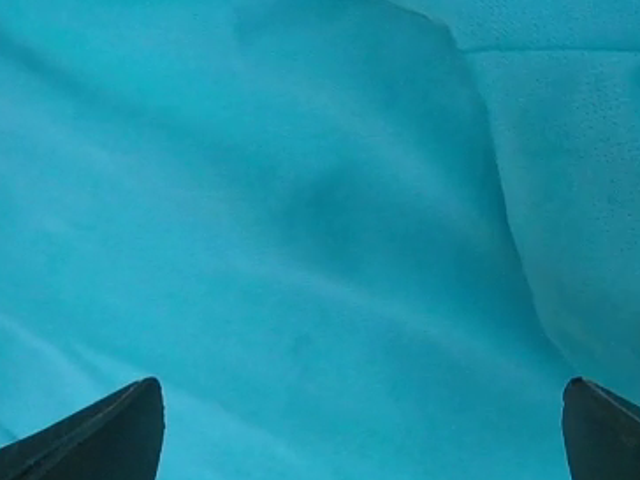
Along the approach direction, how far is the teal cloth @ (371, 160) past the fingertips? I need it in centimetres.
7.5
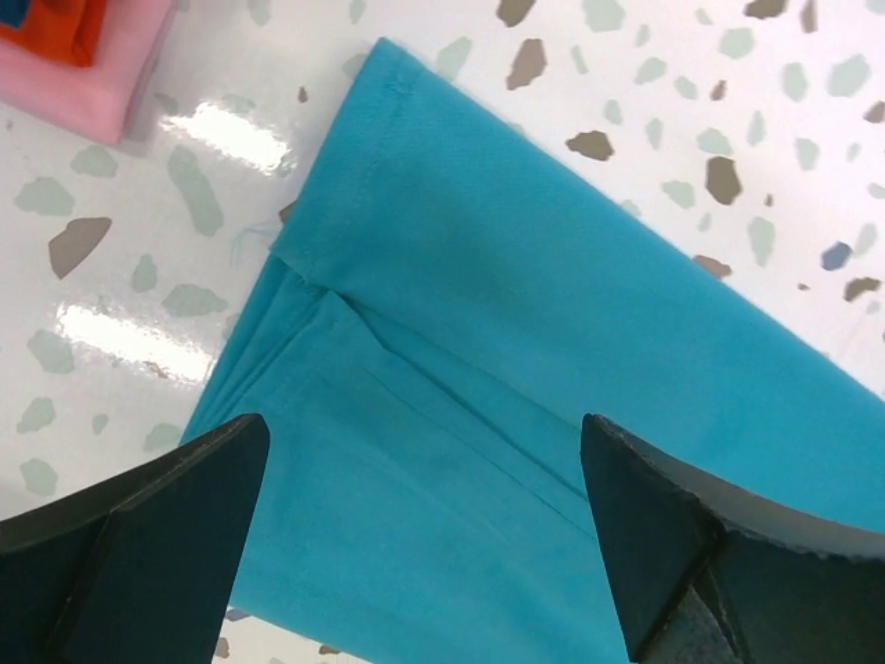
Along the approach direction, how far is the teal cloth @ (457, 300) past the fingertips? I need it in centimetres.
7.4
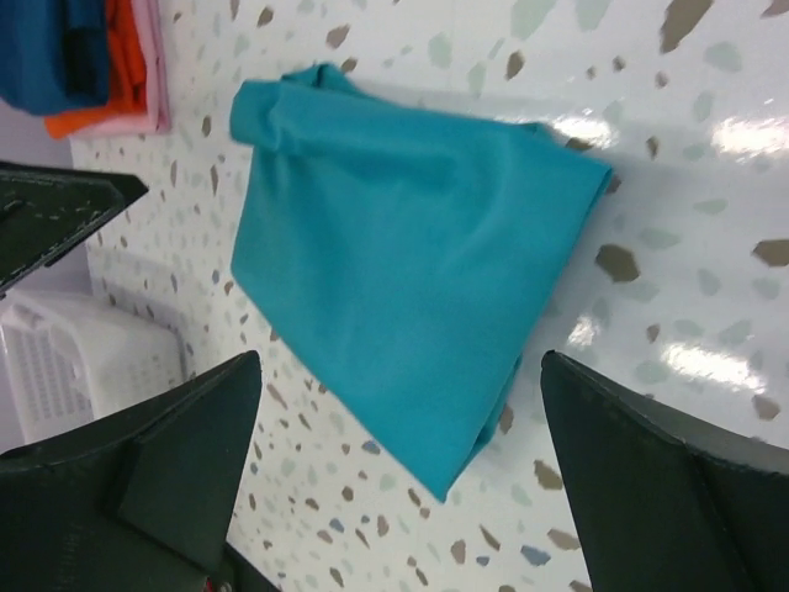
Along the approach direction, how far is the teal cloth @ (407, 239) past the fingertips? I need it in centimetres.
11.3
